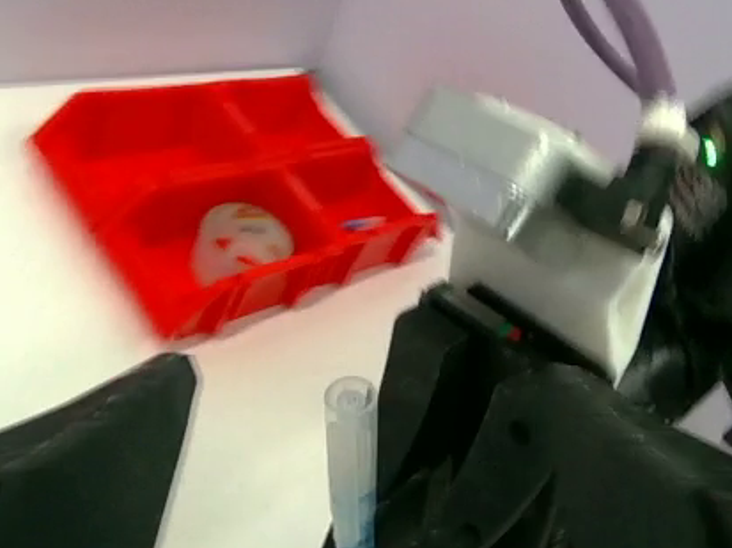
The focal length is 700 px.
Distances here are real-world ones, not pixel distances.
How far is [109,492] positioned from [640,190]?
0.381ft

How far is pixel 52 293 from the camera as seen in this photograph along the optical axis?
569 millimetres

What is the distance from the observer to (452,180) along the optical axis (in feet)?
0.50

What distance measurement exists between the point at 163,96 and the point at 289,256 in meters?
0.22

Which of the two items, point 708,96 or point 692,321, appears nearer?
point 692,321

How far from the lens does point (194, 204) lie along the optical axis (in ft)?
2.08

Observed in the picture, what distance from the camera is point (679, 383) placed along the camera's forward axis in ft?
0.73

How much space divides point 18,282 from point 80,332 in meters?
0.07

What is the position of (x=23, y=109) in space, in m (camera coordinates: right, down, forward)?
(-0.336, -0.162, 0.699)

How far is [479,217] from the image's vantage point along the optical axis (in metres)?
0.15

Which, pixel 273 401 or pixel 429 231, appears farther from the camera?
pixel 429 231

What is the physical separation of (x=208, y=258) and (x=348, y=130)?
38.6 centimetres

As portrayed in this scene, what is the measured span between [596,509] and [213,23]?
818mm

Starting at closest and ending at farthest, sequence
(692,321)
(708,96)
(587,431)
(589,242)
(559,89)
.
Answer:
(587,431)
(589,242)
(692,321)
(708,96)
(559,89)

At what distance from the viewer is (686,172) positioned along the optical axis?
204 millimetres

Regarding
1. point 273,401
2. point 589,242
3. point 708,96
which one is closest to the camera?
point 589,242

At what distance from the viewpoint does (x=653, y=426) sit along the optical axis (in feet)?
0.33

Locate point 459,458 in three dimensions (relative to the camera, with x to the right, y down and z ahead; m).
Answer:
(0.027, 0.052, 0.193)

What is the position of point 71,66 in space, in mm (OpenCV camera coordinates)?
(-309, -218, 749)

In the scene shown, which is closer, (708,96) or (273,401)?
(273,401)

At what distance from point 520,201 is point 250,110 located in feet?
2.23

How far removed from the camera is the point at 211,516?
0.50 metres

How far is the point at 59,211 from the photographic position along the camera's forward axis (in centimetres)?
62.9
